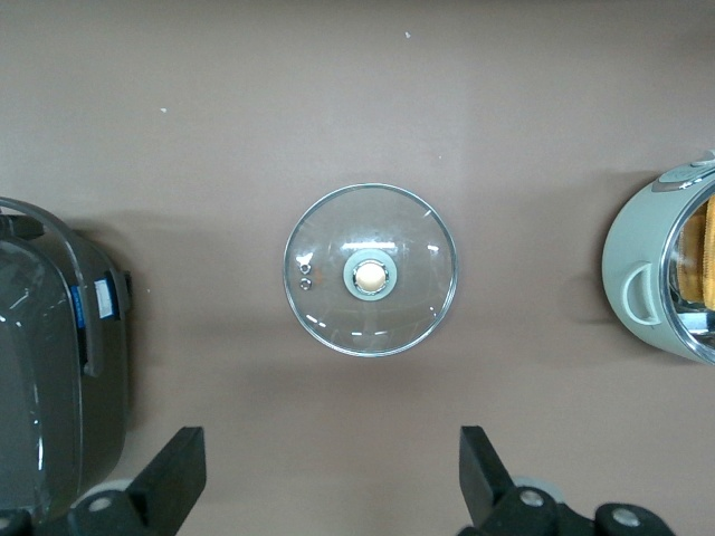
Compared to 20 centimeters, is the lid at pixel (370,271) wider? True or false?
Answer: True.
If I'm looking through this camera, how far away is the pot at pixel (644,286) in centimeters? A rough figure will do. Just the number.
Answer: 49
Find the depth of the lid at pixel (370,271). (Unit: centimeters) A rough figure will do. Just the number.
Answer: 55
